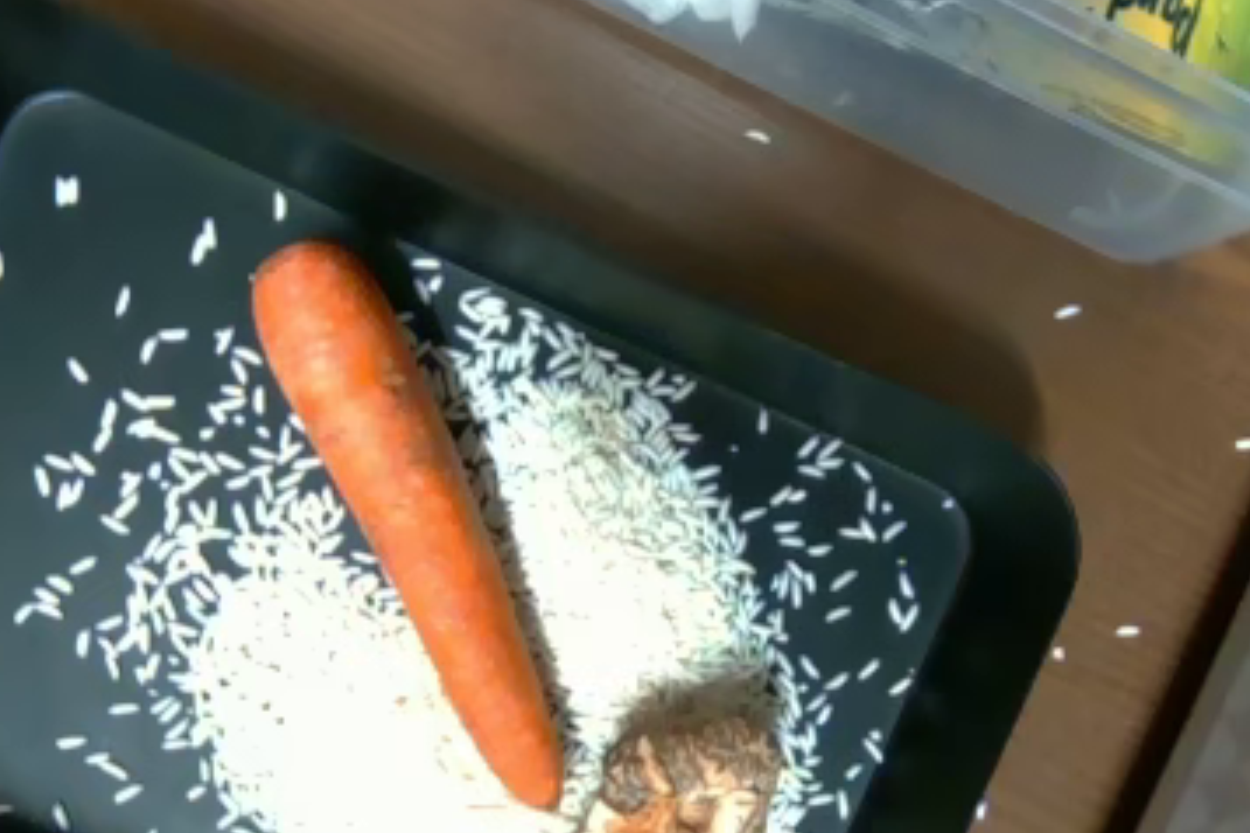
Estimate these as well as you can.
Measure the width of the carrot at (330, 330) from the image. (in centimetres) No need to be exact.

2 centimetres

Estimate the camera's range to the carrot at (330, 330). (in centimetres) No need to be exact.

24 centimetres

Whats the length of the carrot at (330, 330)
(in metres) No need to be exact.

0.13 metres

